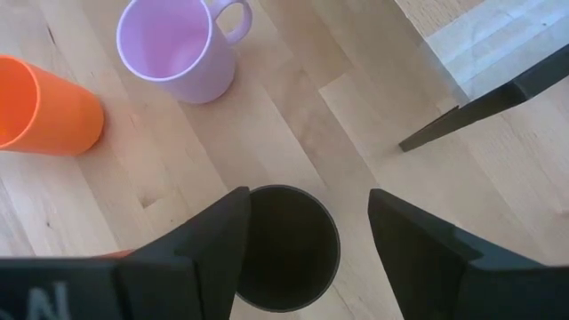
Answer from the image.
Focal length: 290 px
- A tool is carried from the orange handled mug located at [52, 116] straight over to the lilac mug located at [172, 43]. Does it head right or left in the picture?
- right
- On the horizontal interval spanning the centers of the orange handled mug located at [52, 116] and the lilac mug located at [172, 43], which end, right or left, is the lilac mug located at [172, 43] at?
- right
